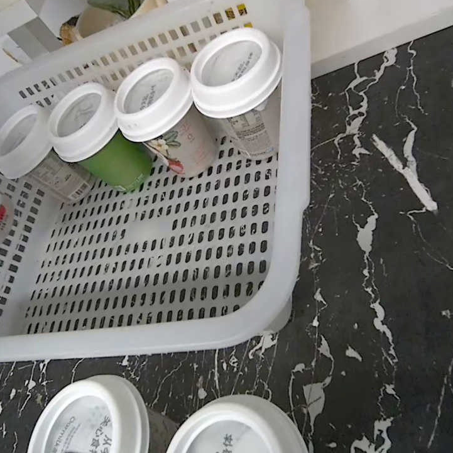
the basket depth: 356 mm
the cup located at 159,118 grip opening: 59 mm
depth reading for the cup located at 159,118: 323 mm
